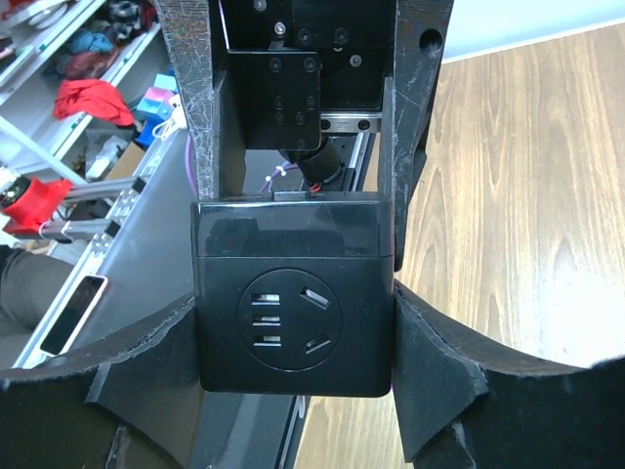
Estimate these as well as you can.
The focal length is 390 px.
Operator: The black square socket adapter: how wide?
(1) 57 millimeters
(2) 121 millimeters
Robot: (1) 57 millimeters
